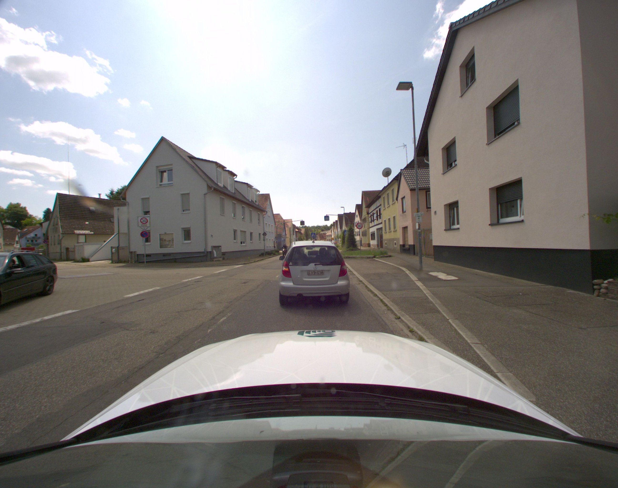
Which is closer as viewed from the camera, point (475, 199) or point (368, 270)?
point (475, 199)

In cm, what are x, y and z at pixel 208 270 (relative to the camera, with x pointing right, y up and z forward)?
(-665, -172, 1467)

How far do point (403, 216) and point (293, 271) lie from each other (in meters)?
17.6

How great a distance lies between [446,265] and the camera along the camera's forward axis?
35.3 feet

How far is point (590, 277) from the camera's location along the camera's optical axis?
16.3 ft

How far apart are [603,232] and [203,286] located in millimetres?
10943

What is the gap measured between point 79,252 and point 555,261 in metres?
39.9

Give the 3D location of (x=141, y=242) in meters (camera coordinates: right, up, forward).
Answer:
(-16.02, -0.01, 21.53)

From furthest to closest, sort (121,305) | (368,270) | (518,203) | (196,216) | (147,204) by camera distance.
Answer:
(147,204) → (196,216) → (368,270) → (518,203) → (121,305)

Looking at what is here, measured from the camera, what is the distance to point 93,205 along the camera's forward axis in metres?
35.9

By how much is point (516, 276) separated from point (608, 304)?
2820mm

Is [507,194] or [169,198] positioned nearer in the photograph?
[507,194]

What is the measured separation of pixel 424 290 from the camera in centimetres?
658

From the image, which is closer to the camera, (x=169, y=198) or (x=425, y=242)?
(x=425, y=242)

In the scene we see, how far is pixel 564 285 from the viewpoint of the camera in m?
5.53

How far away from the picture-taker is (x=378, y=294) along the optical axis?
6.58 m

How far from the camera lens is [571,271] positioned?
17.5 ft

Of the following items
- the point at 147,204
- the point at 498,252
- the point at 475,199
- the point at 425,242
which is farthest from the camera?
the point at 147,204

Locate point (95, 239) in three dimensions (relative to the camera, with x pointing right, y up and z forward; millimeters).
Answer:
(-31813, 434, 33724)

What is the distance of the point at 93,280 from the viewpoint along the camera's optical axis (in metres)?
10.8

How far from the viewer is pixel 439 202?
12155mm

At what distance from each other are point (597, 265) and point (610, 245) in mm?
487

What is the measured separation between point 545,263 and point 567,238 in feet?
2.93
